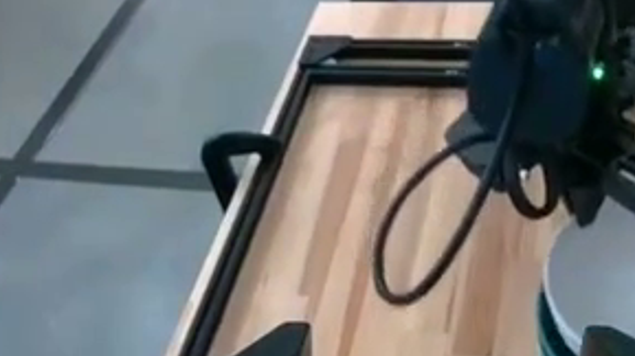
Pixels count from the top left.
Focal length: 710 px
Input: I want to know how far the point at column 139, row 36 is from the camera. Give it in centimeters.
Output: Roughly 285.1 centimeters.
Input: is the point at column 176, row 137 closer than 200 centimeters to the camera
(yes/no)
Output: no
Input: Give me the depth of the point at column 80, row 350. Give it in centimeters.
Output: About 185.4 centimeters.
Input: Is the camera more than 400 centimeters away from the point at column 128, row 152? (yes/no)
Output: no
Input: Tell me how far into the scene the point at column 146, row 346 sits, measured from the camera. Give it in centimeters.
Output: 181.6 centimeters from the camera.
